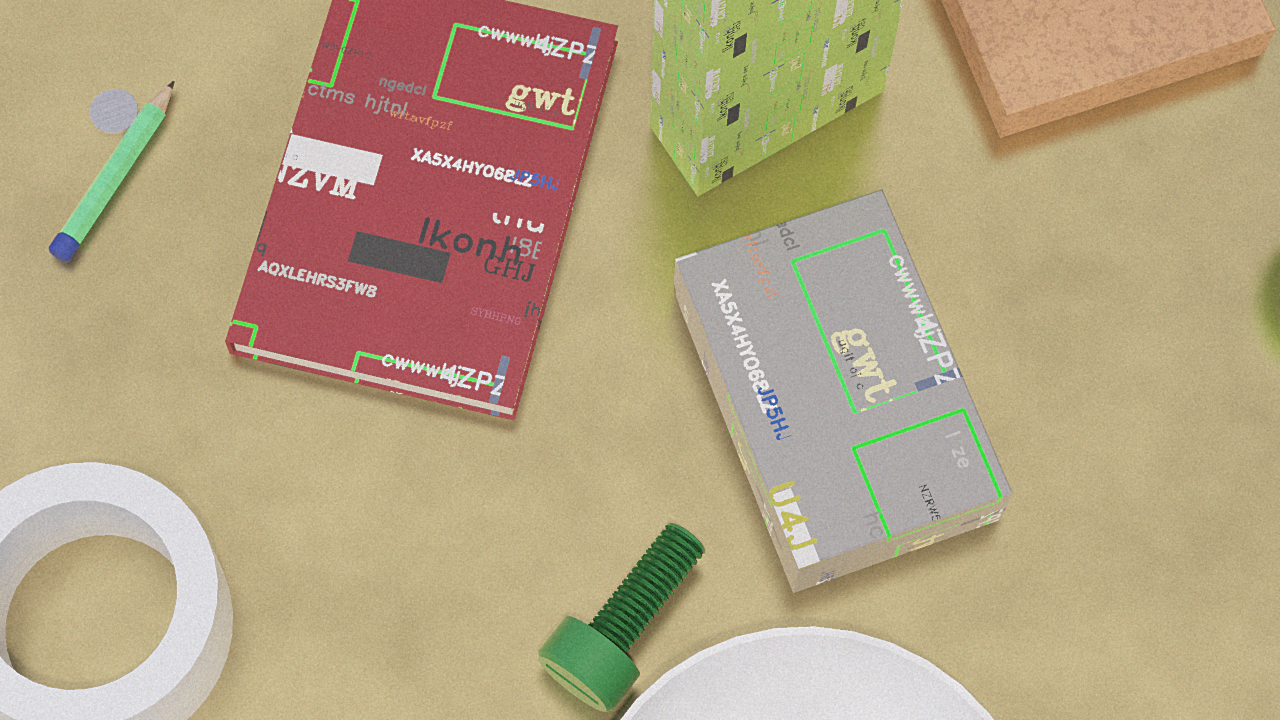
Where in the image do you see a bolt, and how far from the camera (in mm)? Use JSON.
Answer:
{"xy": [620, 622], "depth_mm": 1122}

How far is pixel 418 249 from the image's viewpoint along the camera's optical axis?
1186mm

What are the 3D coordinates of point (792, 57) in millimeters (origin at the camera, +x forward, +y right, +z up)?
(1136, 61, 121)

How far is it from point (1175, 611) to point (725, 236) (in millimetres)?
244

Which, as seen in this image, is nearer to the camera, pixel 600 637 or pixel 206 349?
pixel 600 637

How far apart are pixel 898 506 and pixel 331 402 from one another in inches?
9.44

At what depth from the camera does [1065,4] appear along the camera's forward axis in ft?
3.997

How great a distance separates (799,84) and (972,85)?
0.103 metres

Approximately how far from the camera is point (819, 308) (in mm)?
1156

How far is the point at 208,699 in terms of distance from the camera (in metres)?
1.137

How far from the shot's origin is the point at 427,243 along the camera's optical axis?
3.895 ft

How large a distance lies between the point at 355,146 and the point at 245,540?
0.174m

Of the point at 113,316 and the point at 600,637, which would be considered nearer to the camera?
the point at 600,637

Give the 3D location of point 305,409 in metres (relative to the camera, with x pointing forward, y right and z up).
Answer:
(1.179, -0.139, -0.021)

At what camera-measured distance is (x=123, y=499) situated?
3.657ft

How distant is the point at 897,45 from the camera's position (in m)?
1.239

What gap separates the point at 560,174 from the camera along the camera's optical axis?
1199 mm
